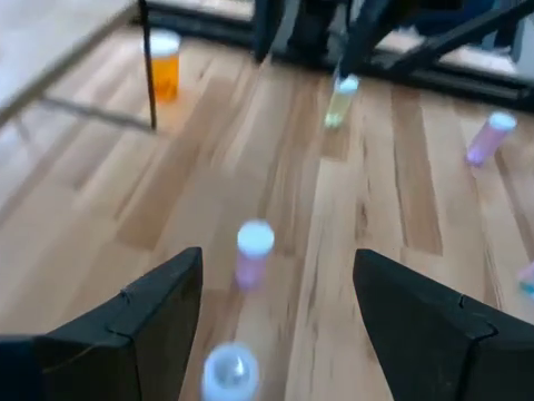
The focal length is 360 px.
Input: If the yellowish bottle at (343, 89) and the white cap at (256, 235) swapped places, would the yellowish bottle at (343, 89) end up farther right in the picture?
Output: no
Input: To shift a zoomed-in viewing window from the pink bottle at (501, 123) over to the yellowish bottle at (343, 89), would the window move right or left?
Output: left
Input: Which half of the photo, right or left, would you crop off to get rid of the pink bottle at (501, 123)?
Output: right
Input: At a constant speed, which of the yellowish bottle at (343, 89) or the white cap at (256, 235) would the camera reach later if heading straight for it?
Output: the yellowish bottle
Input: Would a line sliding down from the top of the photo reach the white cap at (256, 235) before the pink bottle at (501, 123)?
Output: no
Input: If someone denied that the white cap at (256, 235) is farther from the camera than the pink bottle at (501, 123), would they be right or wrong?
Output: right
